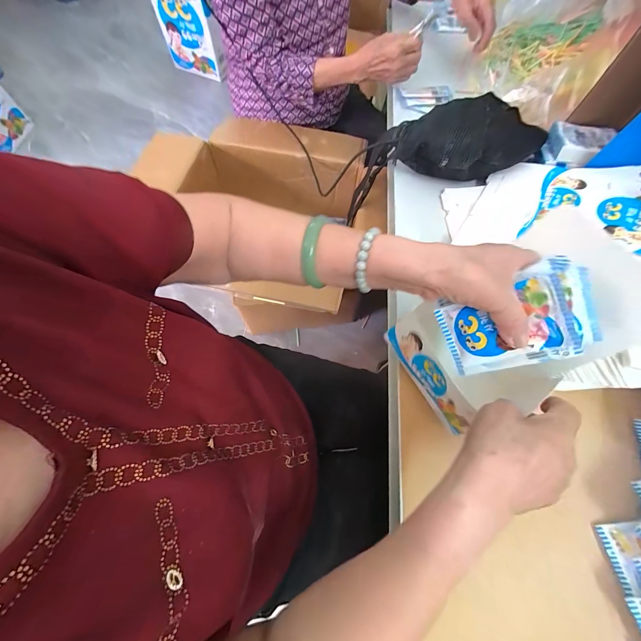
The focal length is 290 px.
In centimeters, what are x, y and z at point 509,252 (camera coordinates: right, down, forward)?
(17.3, -6.2, 26.5)

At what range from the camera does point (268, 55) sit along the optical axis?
616mm

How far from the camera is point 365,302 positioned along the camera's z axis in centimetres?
110.1

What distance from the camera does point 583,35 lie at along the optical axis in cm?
66.6

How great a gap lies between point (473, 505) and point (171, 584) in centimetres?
20.5

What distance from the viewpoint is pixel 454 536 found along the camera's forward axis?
0.208 m

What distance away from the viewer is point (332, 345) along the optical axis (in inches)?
43.31

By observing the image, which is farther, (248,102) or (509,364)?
(248,102)

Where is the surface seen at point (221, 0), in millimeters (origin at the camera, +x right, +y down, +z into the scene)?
(-190, -614, 554)

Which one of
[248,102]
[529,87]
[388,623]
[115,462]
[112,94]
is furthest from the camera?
[112,94]

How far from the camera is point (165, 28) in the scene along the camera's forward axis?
1.534m

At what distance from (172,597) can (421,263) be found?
28.6 cm

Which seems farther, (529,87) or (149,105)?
(149,105)

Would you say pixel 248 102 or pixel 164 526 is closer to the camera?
pixel 164 526

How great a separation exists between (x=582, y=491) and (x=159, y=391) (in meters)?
0.462

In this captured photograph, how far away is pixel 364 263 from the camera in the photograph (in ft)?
0.893

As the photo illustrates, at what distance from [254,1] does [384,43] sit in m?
0.270

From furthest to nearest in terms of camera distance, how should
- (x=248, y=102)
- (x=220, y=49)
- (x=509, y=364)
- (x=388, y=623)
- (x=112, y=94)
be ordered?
(x=112, y=94)
(x=220, y=49)
(x=248, y=102)
(x=509, y=364)
(x=388, y=623)

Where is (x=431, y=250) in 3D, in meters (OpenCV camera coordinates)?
(0.096, -0.060, 0.249)

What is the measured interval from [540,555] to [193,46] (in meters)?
2.310

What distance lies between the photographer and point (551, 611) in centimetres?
29.9

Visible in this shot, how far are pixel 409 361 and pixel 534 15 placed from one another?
3.048 ft

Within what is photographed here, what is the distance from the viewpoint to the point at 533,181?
47.4 centimetres
